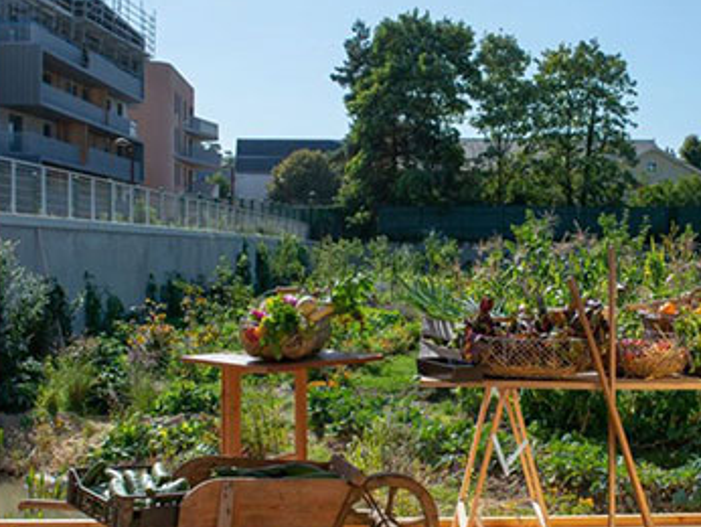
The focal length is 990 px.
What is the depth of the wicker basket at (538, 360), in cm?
326.0
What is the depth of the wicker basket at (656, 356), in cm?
336.1
